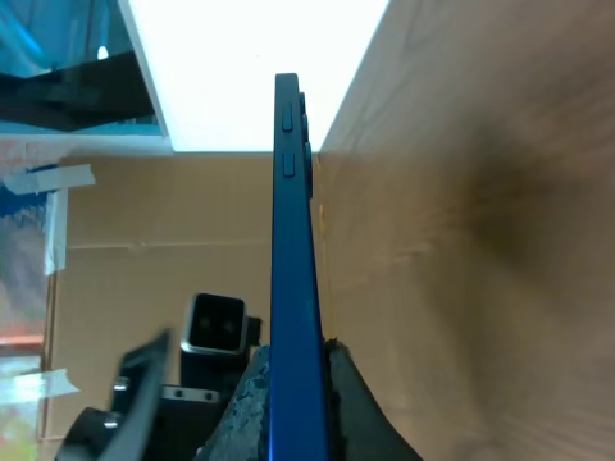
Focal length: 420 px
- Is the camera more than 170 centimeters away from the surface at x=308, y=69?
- No.
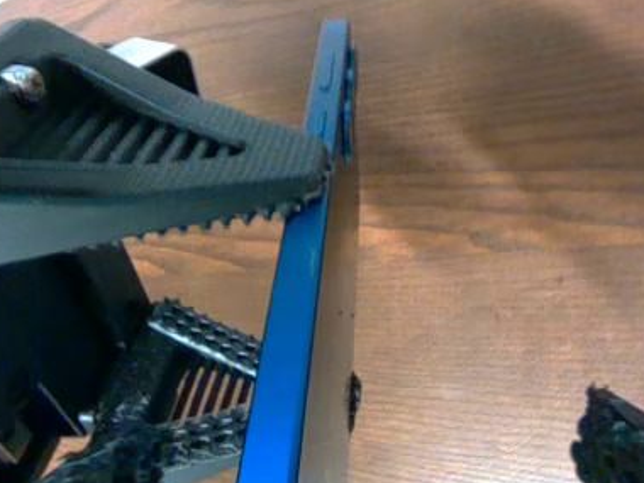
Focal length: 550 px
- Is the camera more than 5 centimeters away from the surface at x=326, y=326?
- Yes.
